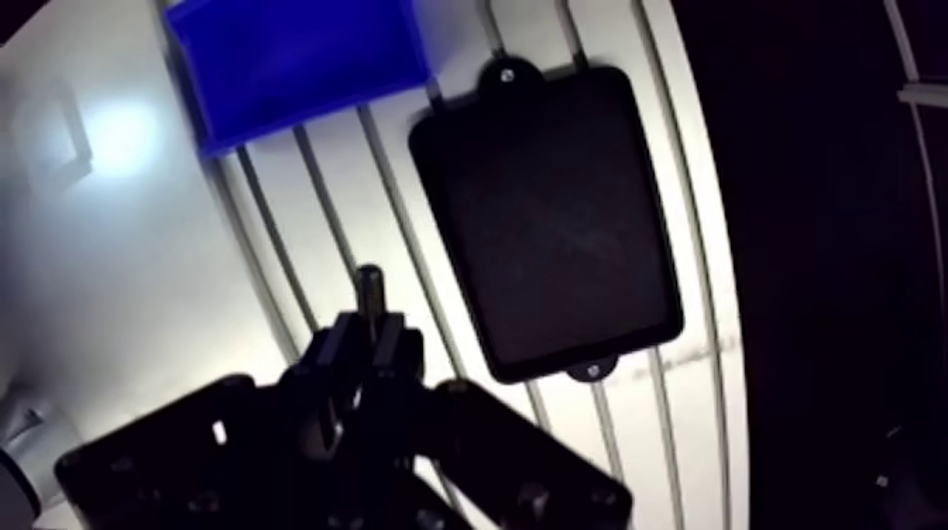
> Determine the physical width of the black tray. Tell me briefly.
Around 15.0 centimeters across.
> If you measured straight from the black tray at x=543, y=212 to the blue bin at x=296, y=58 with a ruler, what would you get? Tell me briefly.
My estimate is 20.2 centimeters.
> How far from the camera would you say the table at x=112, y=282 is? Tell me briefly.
The camera is 40.5 centimeters from the table.
